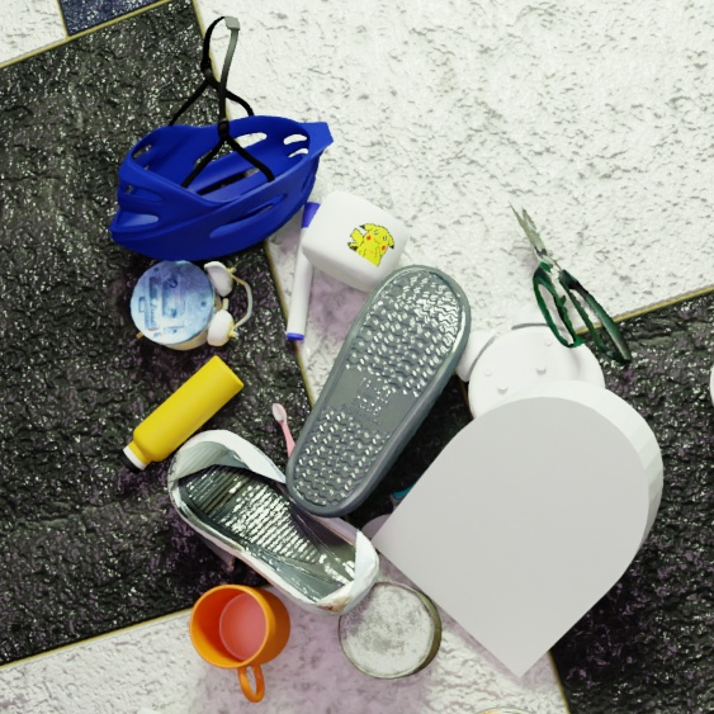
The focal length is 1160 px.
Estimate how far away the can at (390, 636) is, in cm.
110.2
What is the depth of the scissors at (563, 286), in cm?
112.5
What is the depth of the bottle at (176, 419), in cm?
119.0
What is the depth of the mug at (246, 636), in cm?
111.7
